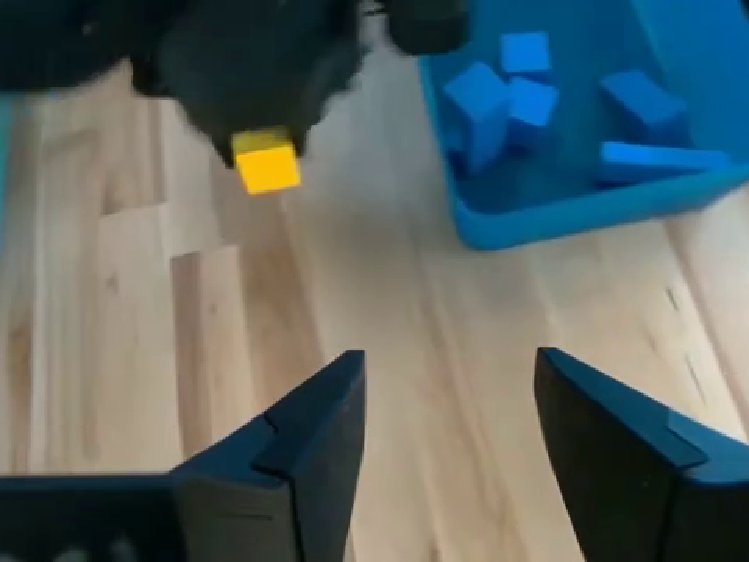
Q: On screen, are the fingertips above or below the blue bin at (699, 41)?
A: In the photo, the fingertips are below the blue bin at (699, 41).
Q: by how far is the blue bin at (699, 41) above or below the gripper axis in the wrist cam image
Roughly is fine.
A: Aligning the fingers with the blue bin at (699, 41), as seen in the wrist camera, takes a vertical move of 0.09 metres up.
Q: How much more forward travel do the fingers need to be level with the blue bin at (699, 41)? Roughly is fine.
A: Measured along the approach axis, the fingertips are short of the blue bin at (699, 41) by 0.25 metres.
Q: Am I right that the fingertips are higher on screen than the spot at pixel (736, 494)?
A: Yes.
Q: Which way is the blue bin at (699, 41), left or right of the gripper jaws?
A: Horizontally, the blue bin at (699, 41) is offset from the gripper to the right.
